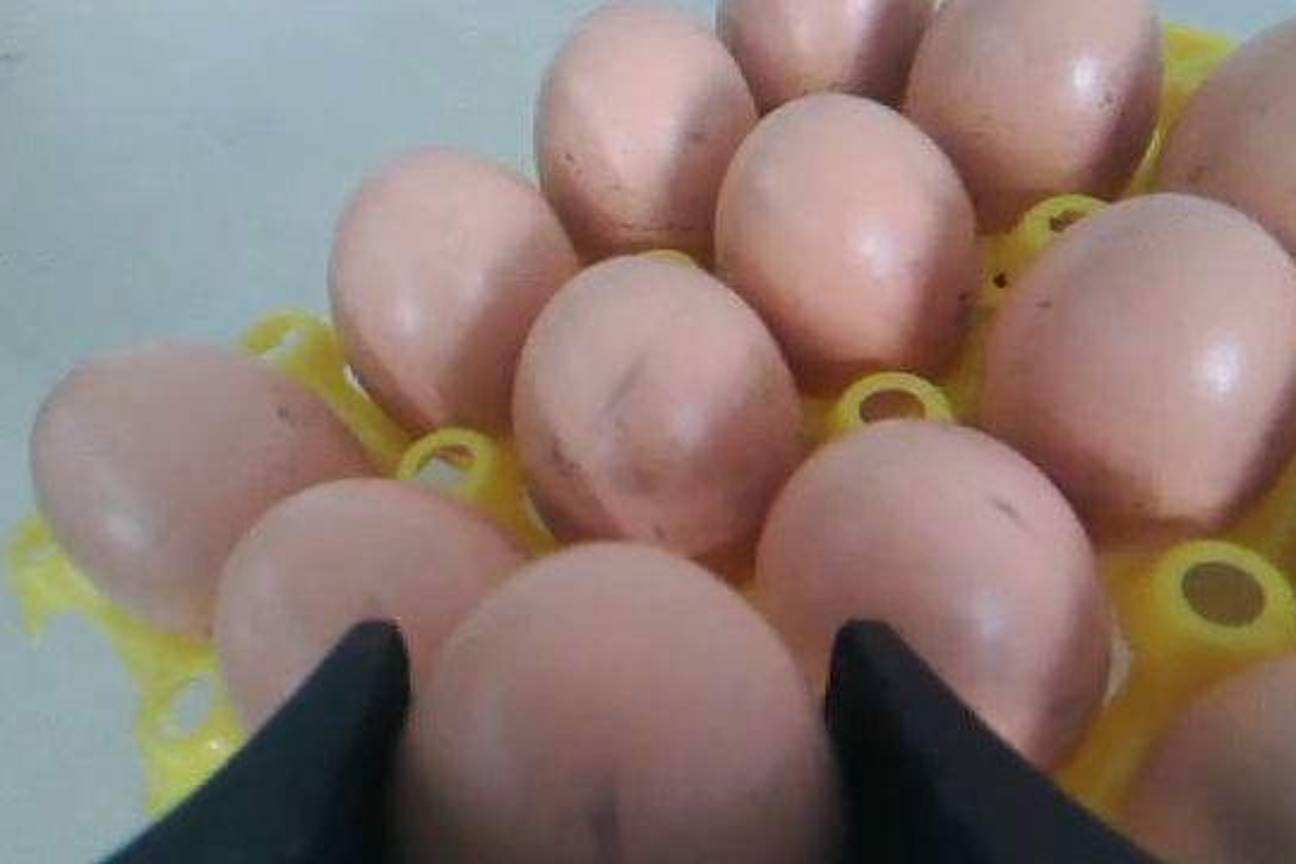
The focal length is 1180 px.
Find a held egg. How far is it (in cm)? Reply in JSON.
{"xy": [620, 829], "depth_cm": 8.3}
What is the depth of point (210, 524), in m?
0.159
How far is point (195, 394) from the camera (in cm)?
16.6
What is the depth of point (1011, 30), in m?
0.194
